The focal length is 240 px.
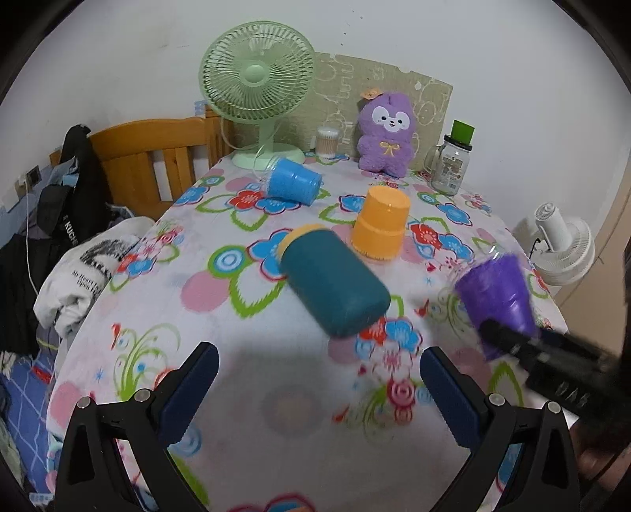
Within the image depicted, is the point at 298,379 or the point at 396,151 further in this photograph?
the point at 396,151

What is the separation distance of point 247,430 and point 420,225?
0.382m

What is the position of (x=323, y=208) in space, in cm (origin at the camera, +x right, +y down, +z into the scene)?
(1.1, -10.5, 38.1)

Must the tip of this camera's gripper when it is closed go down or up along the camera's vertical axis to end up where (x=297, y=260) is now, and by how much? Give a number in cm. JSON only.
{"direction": "up", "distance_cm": 4.7}

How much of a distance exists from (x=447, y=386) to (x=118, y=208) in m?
1.036

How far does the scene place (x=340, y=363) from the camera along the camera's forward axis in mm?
200

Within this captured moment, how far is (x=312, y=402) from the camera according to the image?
0.568ft

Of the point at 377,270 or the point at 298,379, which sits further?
the point at 377,270

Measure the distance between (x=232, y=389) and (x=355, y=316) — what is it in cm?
11.7

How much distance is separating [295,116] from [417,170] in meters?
0.369

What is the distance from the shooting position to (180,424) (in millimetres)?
65

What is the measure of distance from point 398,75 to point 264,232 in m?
0.535

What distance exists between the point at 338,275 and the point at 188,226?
0.815ft

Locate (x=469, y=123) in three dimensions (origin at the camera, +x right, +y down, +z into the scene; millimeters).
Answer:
(436, -427, 486)

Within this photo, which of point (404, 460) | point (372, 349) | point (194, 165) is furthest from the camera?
point (194, 165)

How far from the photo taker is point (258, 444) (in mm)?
143

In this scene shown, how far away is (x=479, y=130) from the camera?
491 millimetres

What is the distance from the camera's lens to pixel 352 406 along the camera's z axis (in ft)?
0.566

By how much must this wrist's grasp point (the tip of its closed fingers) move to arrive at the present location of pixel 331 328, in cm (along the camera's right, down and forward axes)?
(1.3, 1.0, 6.5)

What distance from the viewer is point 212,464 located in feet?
0.406

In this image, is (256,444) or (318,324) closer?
(256,444)

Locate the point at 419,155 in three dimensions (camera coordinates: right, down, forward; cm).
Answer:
(29.0, -33.2, 57.8)

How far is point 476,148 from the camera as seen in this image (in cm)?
53.4

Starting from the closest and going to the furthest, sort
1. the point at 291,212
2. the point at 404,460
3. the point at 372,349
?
the point at 404,460 < the point at 372,349 < the point at 291,212

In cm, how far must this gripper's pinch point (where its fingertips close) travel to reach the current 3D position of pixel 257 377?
8.8

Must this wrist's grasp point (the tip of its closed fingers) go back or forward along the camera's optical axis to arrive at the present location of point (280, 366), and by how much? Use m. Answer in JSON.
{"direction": "forward", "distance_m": 0.063}

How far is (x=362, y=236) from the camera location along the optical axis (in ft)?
0.934
